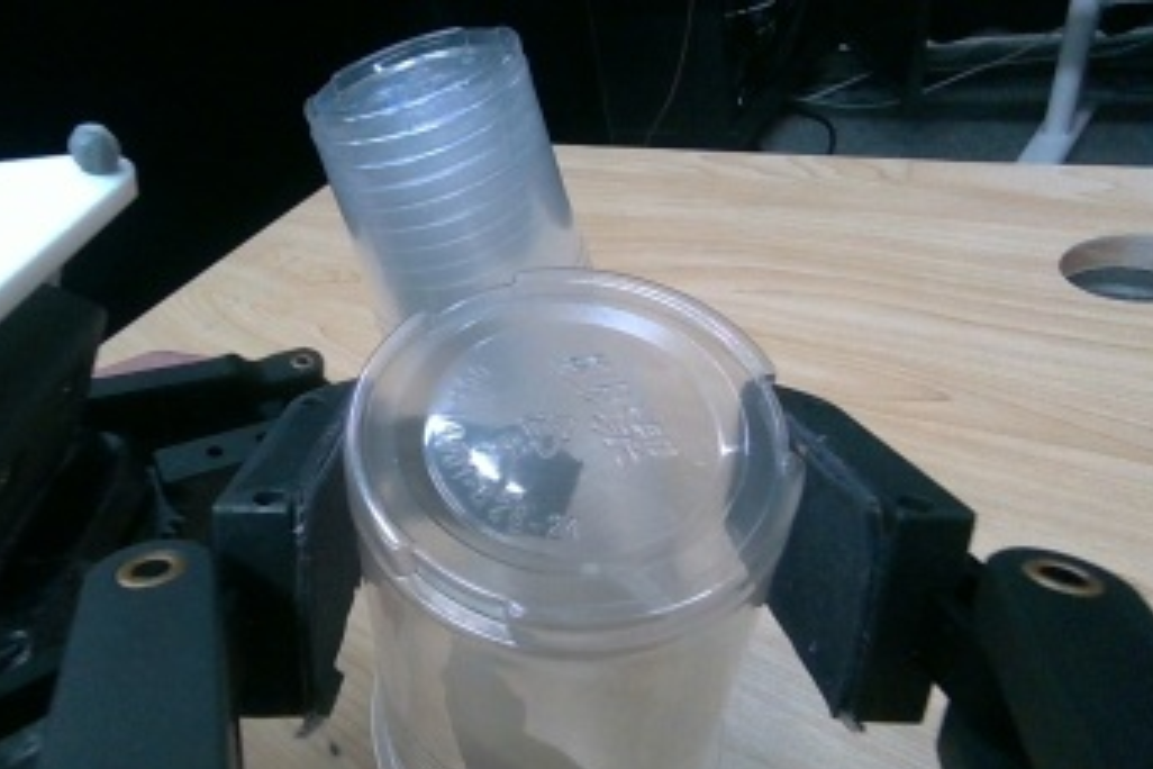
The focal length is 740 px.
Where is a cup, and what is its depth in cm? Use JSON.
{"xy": [578, 470], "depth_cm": 7.8}
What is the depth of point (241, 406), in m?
0.163
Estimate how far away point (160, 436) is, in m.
0.158
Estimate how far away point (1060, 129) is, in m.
1.357
